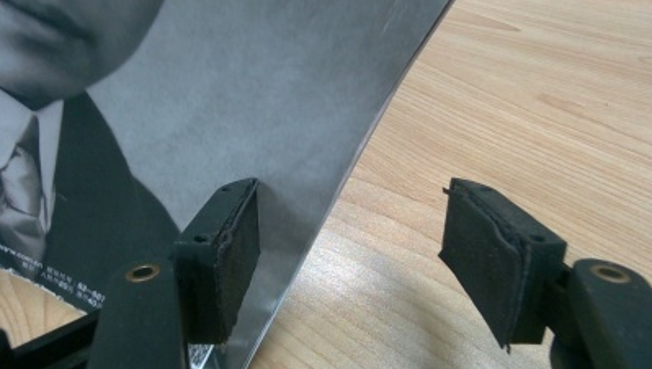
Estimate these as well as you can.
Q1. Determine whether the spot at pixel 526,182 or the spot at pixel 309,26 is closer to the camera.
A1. the spot at pixel 309,26

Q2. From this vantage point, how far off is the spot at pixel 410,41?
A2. about 9.0 cm

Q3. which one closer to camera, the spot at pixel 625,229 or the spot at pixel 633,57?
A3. the spot at pixel 625,229

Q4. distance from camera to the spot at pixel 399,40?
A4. about 9.1 cm

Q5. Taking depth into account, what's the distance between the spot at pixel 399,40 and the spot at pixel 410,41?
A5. about 0.3 cm

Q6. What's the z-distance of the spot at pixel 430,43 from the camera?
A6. about 22.7 cm

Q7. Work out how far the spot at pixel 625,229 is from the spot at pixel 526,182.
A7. about 3.8 cm

